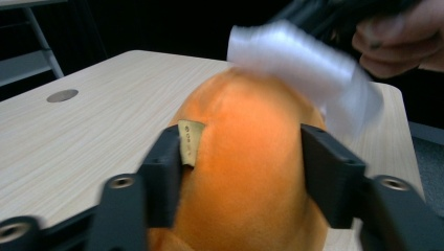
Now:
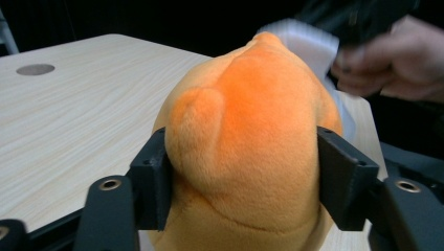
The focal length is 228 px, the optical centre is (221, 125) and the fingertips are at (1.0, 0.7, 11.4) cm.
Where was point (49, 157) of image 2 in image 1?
[66, 180]
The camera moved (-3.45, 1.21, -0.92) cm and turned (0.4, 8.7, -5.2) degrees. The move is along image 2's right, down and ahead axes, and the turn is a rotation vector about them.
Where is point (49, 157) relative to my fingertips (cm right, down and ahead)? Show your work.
In image 1: (66, 180)
Lens distortion: small
Without the rotation = (66, 180) rotated by (-0.4, -8.7, 5.2) degrees = (3, 171)
Parallax in x = 3 − 49 = -46 px
Pixels from centre = 3 − 221 = -218 px
Depth = (focal length × move right − pixels from centre × move ahead) / parallax = (228 × (-3.45) − (-218) × (-0.92)) / (-46) = (-786.6 − 200.56) / (-46) = -987.16 / (-46) = 21.5 cm
Right of the camera ≈ -16.4 cm
Down from the camera ≈ 3.0 cm
From the fingertips = (right, down, depth) − fingertips = (-16.4, 3.0, 21.5) − (1.0, 0.7, 11.4) = (-17.4, 2.3, 10.1) cm
Would closing now pinch that exact spot? no
